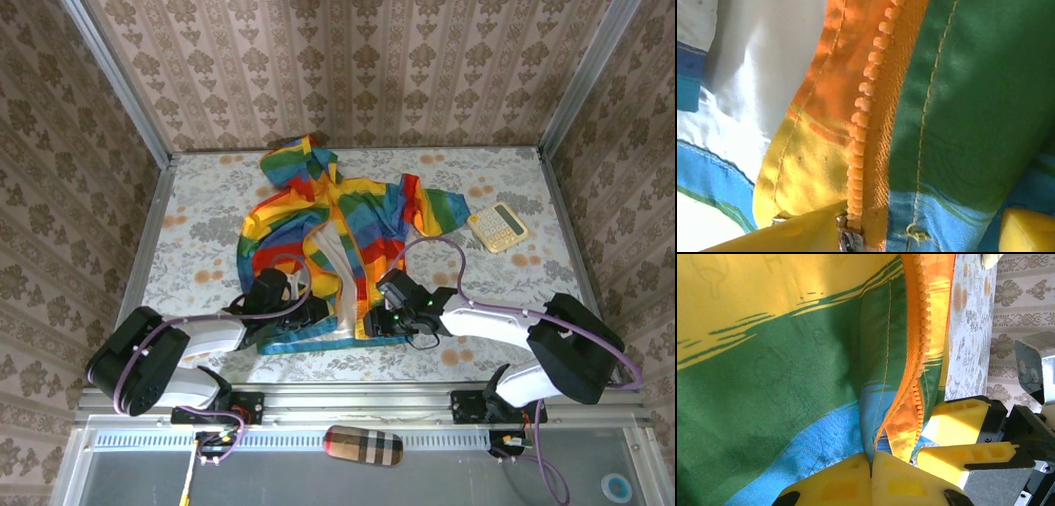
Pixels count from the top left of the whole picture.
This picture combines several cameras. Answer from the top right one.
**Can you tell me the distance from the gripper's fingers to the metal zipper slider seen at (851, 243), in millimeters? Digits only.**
17

